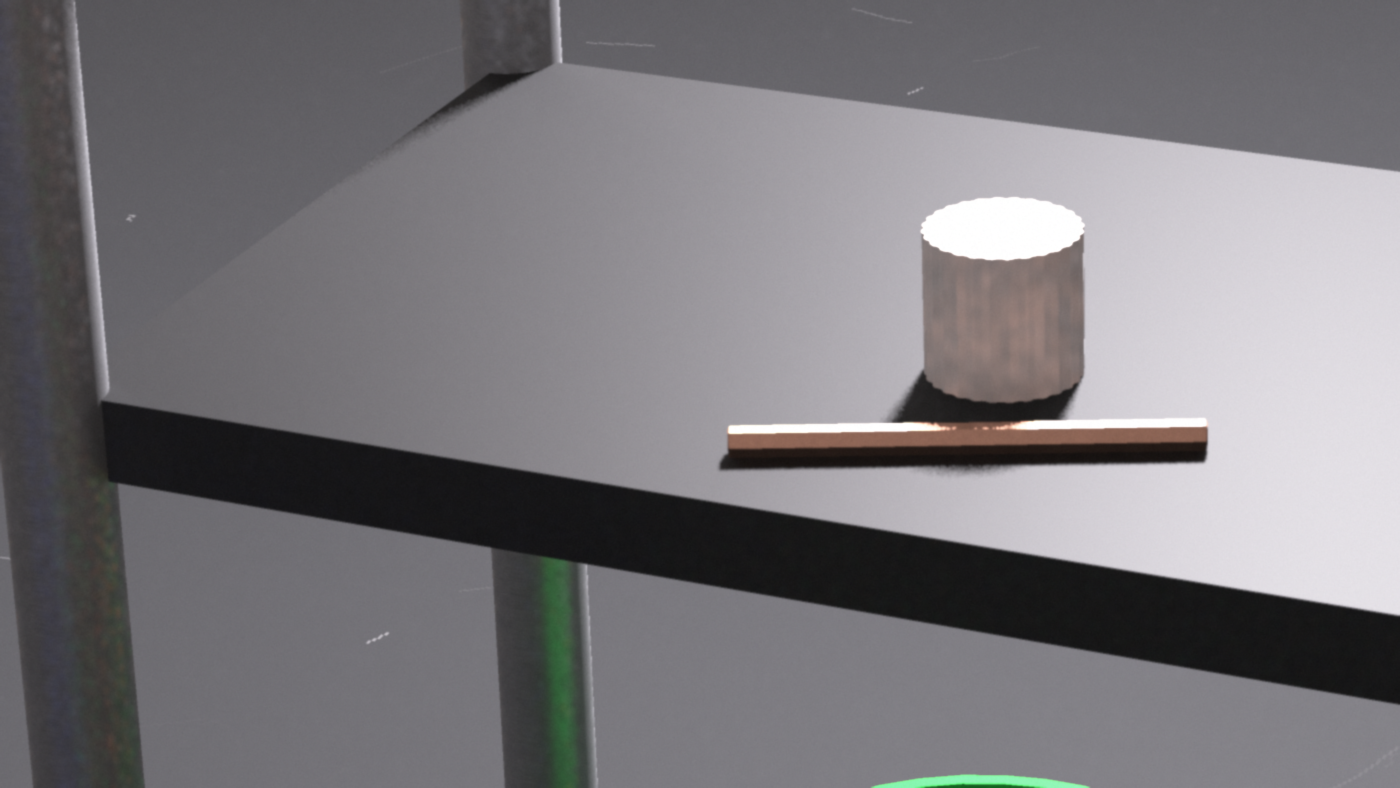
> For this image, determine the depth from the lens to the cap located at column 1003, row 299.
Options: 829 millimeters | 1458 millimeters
829 millimeters
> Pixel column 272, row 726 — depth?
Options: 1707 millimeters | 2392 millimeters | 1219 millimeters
1219 millimeters
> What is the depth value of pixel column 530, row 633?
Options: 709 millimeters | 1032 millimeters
1032 millimeters
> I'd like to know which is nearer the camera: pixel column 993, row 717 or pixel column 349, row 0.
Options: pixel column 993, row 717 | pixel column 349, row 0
pixel column 993, row 717
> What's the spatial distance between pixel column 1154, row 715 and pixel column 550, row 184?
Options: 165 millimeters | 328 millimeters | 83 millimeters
328 millimeters
